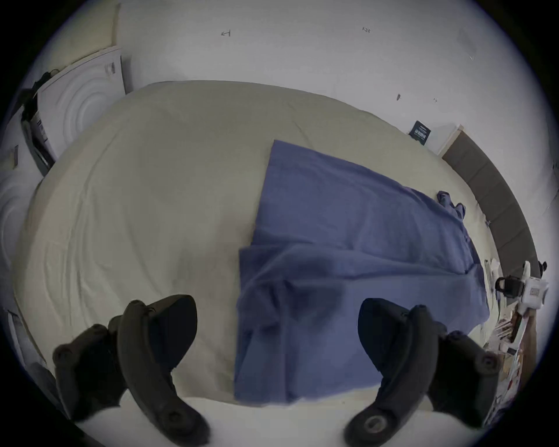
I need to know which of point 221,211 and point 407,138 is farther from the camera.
point 407,138

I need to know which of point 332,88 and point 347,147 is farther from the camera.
point 332,88

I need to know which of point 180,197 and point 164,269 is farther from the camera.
point 180,197

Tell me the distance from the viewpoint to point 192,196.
17.8 cm

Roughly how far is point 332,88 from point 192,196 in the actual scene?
90.6 cm

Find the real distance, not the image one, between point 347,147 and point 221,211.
30.2 cm

